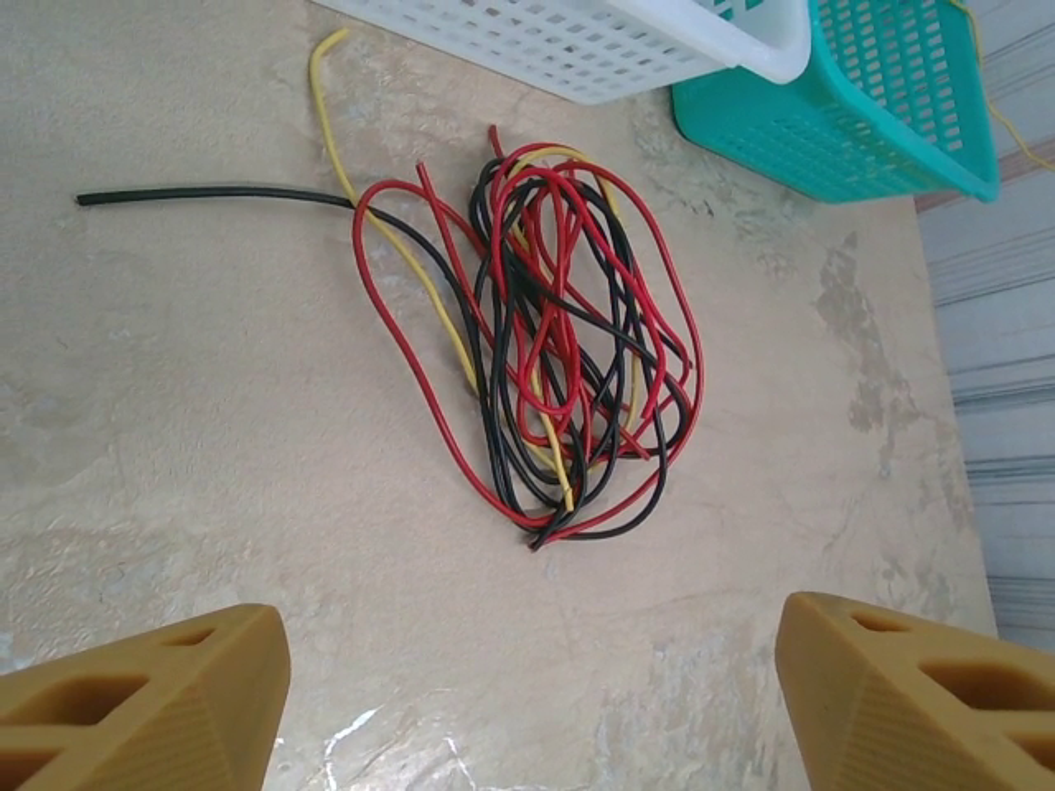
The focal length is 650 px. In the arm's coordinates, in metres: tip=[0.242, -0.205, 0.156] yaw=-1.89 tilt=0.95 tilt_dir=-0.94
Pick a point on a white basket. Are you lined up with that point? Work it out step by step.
White basket: at (584, 50)
Going straight down, the gripper lands at: (237, 591)
Error right in the image ≈ 0.095 m
Error up in the image ≈ 0.217 m
Image right, in the arm's axes = (cos(yaw), sin(yaw)) = (cos(-1.89), sin(-1.89)) = (-0.314, -0.949)
Image up, in the arm's axes = (-sin(yaw), cos(yaw)) = (0.949, -0.314)
Move = error right * image right + error up * image up = 0.095 * (-0.314, -0.949) + 0.217 * (0.949, -0.314) = (0.176, -0.158) m
Goal = tip + move = (0.242, -0.205) + (0.176, -0.158) = (0.418, -0.363) m
Length of the move = sqrt(0.176^2 + (-0.158)^2) = 0.237 m
Lined up (within 0.02 m)? 0.237 >= 0.02, so no
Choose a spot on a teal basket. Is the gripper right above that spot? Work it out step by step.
Teal basket: at (884, 116)
Going straight down, the gripper lands at: (237, 591)
Error right in the image ≈ 0.256 m
Error up in the image ≈ 0.233 m
Image right, in the arm's axes = (cos(yaw), sin(yaw)) = (cos(-1.89), sin(-1.89)) = (-0.314, -0.949)
Image up, in the arm's axes = (-sin(yaw), cos(yaw)) = (0.949, -0.314)
Move = error right * image right + error up * image up = 0.256 * (-0.314, -0.949) + 0.233 * (0.949, -0.314) = (0.141, -0.316) m
Goal = tip + move = (0.242, -0.205) + (0.141, -0.316) = (0.383, -0.521) m
Length of the move = sqrt(0.141^2 + (-0.316)^2) = 0.346 m
Lined up (within 0.02 m)? 0.346 >= 0.02, so no
